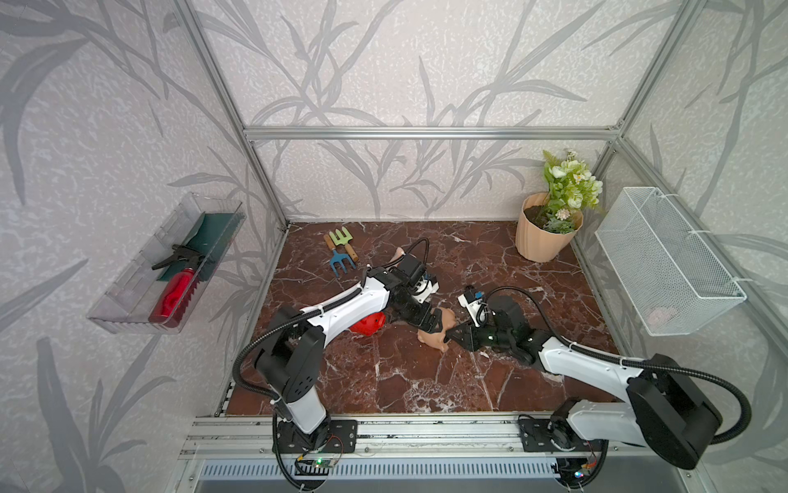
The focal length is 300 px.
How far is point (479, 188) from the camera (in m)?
1.16
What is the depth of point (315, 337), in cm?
45.4
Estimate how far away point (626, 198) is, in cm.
78.6
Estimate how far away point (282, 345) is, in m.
0.50
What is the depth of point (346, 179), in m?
1.12
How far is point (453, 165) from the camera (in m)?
1.09
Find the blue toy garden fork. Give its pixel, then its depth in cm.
(336, 257), 110.0 cm
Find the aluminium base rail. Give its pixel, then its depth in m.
(481, 453), 0.736 m
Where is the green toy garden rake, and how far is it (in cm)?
(344, 240), 115.9 cm
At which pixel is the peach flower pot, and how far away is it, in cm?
(534, 242), 100.4 cm
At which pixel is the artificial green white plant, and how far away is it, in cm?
(573, 188), 88.9 cm
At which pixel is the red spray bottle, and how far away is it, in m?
(175, 294), 0.595 m
